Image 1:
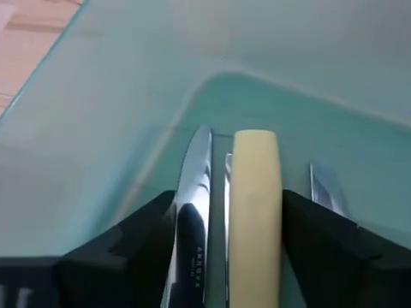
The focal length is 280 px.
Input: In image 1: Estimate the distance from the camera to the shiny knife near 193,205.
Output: 0.104 m
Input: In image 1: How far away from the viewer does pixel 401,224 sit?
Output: 0.099 m
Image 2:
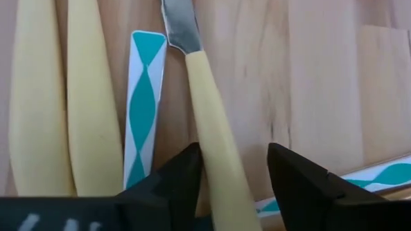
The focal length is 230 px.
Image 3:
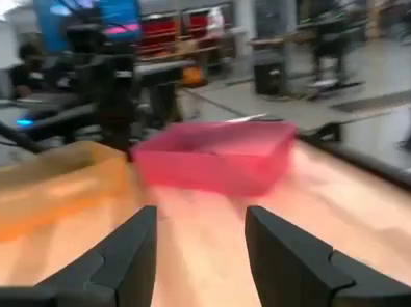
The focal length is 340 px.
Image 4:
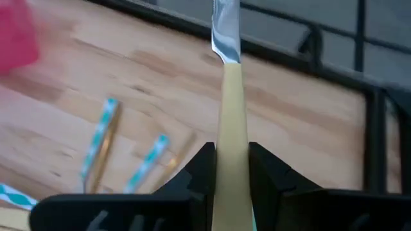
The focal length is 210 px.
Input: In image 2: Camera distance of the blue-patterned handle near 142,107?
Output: 0.095 m
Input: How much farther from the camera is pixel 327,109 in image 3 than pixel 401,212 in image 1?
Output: 3.428 m
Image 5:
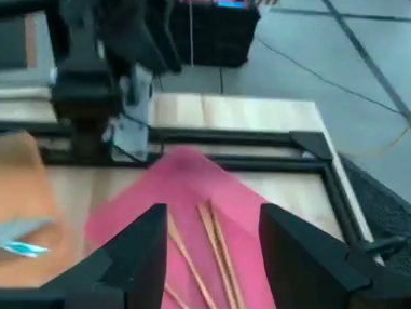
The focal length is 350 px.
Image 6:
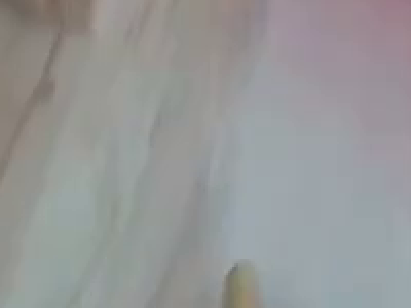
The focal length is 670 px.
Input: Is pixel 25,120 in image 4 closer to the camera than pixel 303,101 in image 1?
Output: no
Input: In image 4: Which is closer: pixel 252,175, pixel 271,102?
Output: pixel 252,175
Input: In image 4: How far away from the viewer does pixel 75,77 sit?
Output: 0.353 m
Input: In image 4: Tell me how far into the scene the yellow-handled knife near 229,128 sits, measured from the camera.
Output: 0.109 m
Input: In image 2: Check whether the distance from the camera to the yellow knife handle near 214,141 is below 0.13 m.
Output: yes
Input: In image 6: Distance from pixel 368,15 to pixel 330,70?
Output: 0.028 m
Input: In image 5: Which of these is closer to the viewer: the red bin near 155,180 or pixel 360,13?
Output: the red bin near 155,180
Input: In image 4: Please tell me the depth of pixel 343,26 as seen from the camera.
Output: 1.624 m
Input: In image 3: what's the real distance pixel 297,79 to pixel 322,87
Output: 0.295 m
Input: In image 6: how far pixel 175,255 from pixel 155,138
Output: 0.034 m
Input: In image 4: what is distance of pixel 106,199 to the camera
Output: 0.034 m
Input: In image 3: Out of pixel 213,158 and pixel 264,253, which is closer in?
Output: pixel 264,253
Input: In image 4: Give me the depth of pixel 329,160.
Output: 0.312 m
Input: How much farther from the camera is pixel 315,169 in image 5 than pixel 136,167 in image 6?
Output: 0.385 m
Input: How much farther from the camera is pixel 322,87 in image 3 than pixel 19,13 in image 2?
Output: 4.027 m
